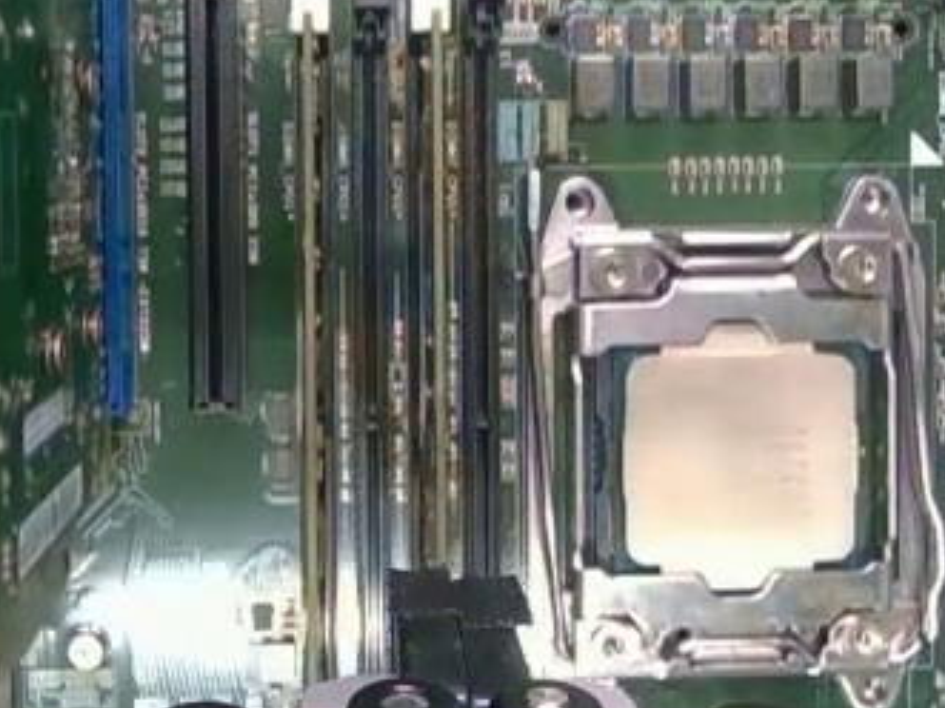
1. Check whether the CPU socket measures more than 0.05 metres from side to side.
Yes
2. i need the depth for the motherboard
About 0.205 metres
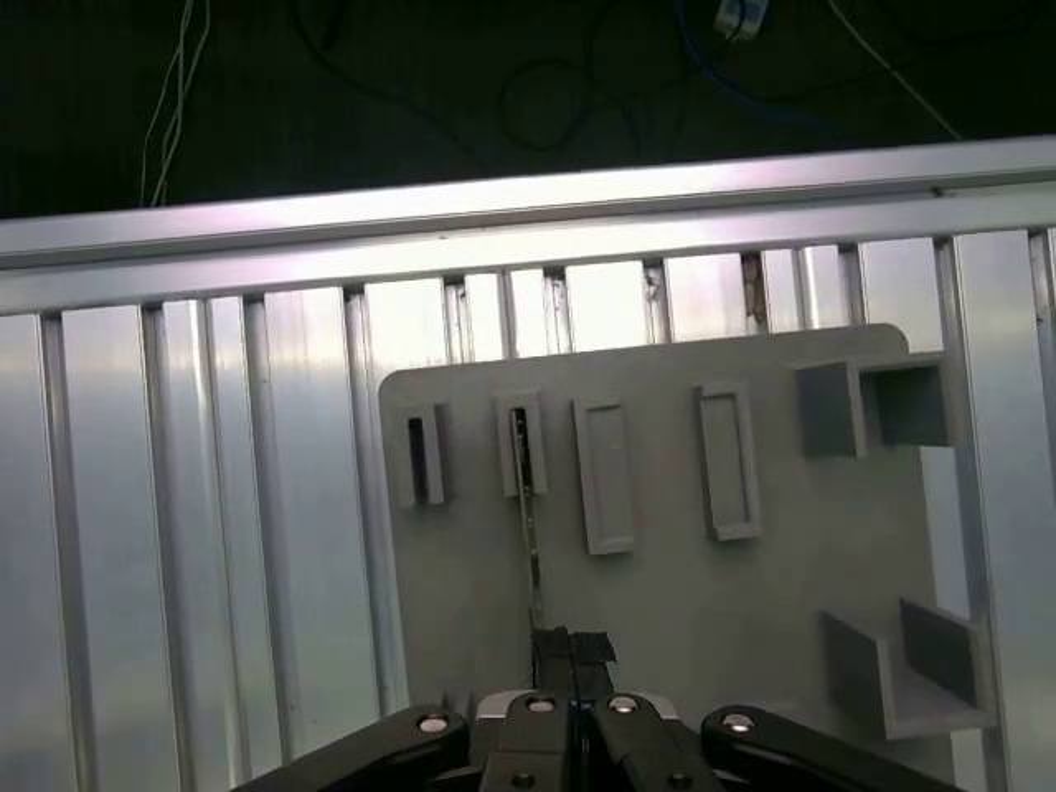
3. Check whether the slotted grey block at x=914, y=683 measures more than 0.1 metres from side to side.
No
4. i need the depth for the slotted grey block at x=914, y=683
About 0.236 metres
